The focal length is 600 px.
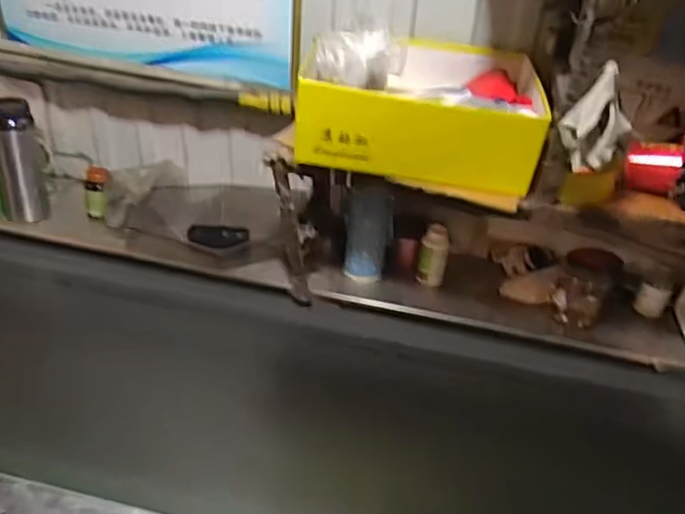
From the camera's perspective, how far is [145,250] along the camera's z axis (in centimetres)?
111.4

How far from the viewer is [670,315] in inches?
42.02

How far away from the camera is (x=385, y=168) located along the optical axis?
84.0 centimetres

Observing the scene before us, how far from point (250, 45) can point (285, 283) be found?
42.8 centimetres

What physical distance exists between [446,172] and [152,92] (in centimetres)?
64.5

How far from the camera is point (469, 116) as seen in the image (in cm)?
79.3

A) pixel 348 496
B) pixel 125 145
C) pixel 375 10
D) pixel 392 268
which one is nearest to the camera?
pixel 348 496

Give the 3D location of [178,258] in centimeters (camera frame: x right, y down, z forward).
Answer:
(-29.8, 0.3, 110.1)

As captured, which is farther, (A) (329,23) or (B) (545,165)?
(A) (329,23)

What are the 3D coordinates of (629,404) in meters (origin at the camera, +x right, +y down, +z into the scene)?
(0.460, 0.236, 0.969)

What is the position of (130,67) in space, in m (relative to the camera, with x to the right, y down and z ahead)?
(-0.401, -0.358, 1.145)

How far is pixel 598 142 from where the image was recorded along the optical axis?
0.716 metres

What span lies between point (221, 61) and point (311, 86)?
0.378 metres

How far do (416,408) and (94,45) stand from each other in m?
0.884

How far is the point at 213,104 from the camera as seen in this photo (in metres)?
1.157

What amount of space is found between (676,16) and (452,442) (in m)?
0.657

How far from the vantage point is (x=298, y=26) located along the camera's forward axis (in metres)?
1.040

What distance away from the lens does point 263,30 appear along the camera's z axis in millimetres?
1059

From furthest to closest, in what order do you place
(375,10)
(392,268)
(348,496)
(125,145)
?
(125,145), (392,268), (375,10), (348,496)

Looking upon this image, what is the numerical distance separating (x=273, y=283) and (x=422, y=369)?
1.109ft

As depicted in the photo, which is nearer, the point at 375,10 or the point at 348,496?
the point at 348,496

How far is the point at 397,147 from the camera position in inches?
32.57

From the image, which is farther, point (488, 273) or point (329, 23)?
point (488, 273)
